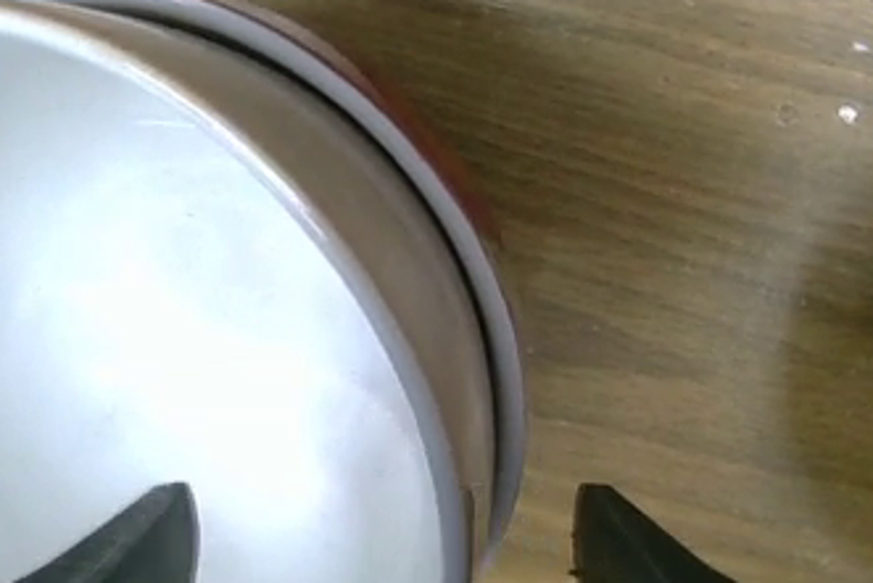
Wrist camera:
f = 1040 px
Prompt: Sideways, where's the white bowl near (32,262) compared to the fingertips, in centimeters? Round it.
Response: left: 6

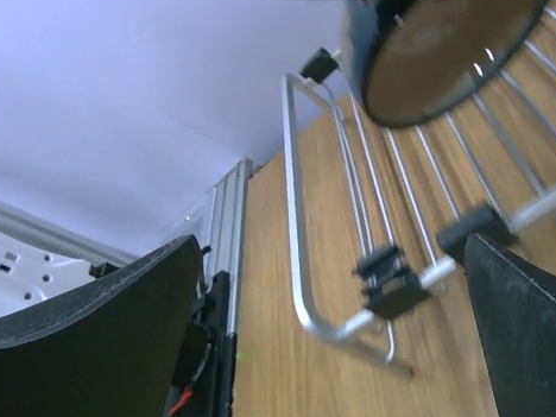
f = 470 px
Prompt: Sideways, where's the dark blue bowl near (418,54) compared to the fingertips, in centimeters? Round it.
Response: right: 4

